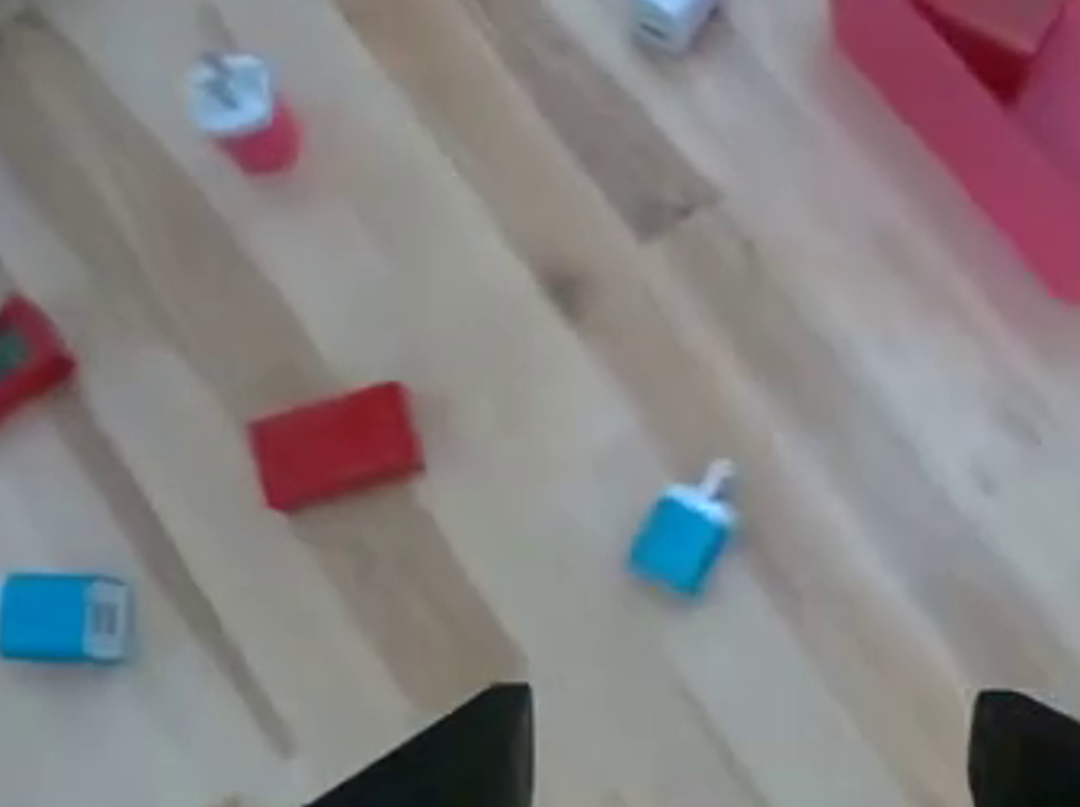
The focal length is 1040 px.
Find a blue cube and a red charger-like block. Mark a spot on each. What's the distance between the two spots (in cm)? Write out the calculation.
Blue cube: at (56, 616), depth ≈ 37.6 cm
Red charger-like block: at (995, 24), depth ≈ 39.8 cm
Difference in the image plane ≈ 41.8 cm
Depth difference = 39.8 - 37.6 = 2.2 cm
Total distance = sqrt(difference in the image plane^2 + depth difference^2) = sqrt(41.8^2 + 2.2^2) = 41.9 cm
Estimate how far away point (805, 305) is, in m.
0.415
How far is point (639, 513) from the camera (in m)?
0.404
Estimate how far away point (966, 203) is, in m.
0.418
